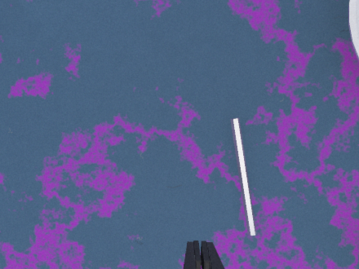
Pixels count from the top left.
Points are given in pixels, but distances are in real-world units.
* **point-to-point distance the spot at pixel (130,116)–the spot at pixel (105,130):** 0.7 inches
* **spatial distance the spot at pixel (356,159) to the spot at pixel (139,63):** 5.7 inches
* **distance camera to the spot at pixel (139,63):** 6.6 inches
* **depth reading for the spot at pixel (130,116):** 6.7 inches
